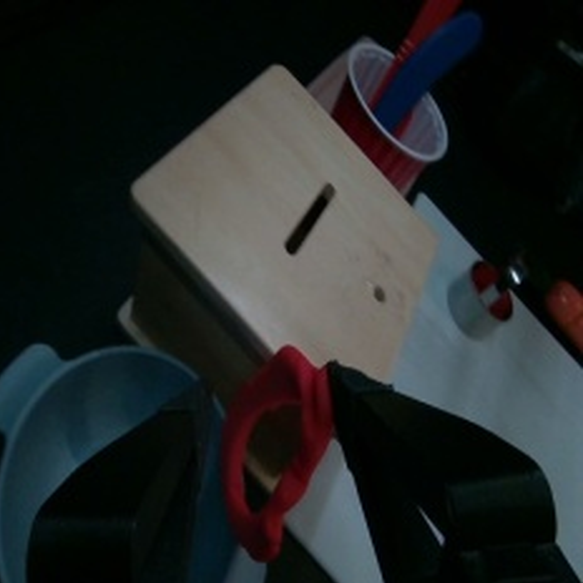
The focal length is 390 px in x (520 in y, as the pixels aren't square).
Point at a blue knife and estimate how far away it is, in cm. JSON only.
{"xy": [451, 43], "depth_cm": 32.2}
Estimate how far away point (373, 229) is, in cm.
27.9
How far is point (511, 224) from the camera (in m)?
0.597
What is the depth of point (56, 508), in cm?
7.3
